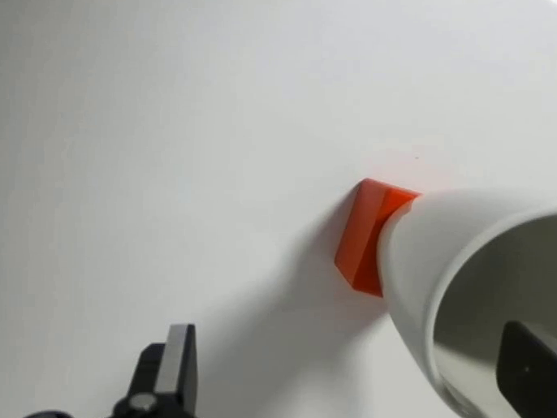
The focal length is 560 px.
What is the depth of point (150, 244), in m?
0.304
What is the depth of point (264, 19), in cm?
27.3
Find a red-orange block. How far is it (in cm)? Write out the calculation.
Pixel: (382, 198)
Opposite edges: (353, 287), (390, 186)
Size in pixels = √((390 − 353)² + (287 − 186)²) = 108 px
Real size ≈ 5.0 cm
Distance = focal length × real size ÷ size in pixels = 560 × 5.0 ÷ 108 = 25.9 cm
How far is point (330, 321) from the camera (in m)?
0.317
